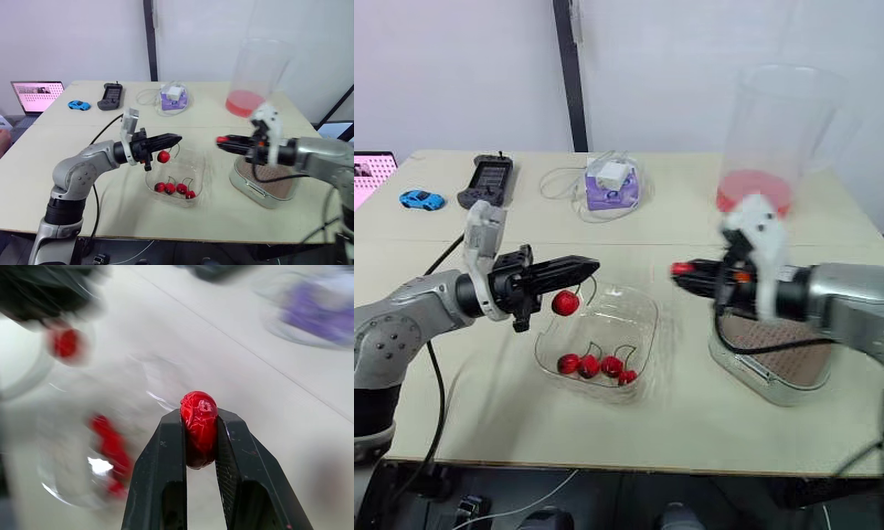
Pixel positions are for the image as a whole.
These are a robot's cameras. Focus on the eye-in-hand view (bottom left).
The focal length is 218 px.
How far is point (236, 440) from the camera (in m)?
0.068
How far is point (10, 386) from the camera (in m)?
0.351
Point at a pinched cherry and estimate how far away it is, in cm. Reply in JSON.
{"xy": [199, 425], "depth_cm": 7.9}
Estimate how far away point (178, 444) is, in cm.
6.7
